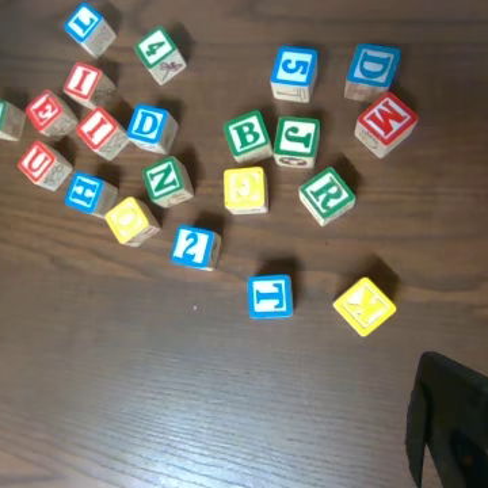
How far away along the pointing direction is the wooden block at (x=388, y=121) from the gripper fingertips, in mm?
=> 247mm
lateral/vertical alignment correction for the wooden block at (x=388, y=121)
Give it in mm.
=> 146mm to the right / 20mm up
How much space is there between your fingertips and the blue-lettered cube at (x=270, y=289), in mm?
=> 235mm
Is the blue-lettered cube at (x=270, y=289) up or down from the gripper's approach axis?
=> down
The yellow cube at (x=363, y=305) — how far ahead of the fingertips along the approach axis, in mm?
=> 185mm
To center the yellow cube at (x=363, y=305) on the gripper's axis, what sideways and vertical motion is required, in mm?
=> 125mm to the right / 93mm down
